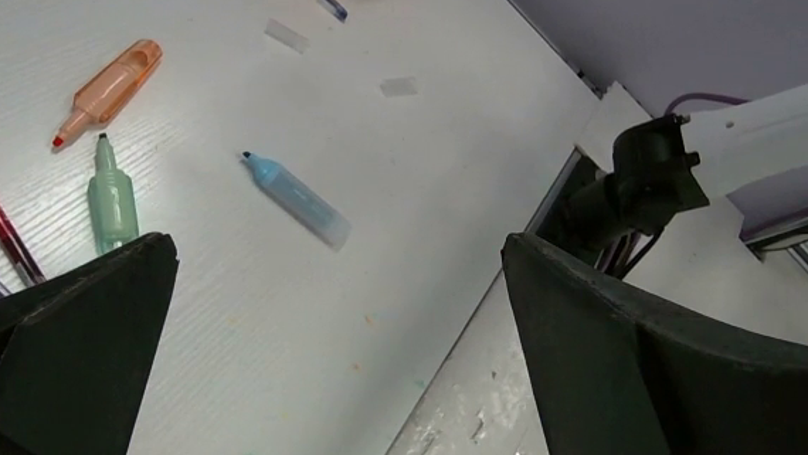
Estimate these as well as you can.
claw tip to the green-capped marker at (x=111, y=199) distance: 259 mm
